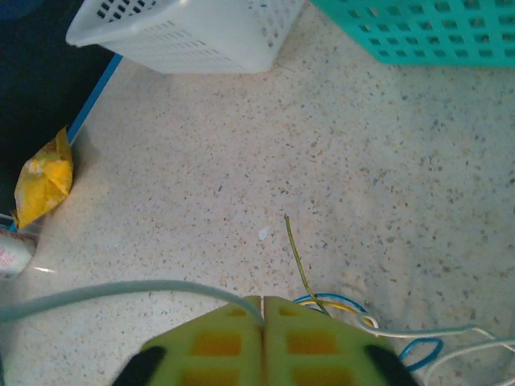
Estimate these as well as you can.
**Question:** Is it true that the part of the white basket near (172, 36) is anywhere but the left half of the image? Return JSON.
**Answer:** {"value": "no"}

**Question:** If the camera wanted to lean toward the teal basket near (422, 32), which way would it lean, left or right? Return JSON.
**Answer:** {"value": "right"}

**Question:** Is the gripper's right side, from the camera's view, the side facing the crinkled yellow packet near (43, 185)? Return JSON.
**Answer:** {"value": "no"}

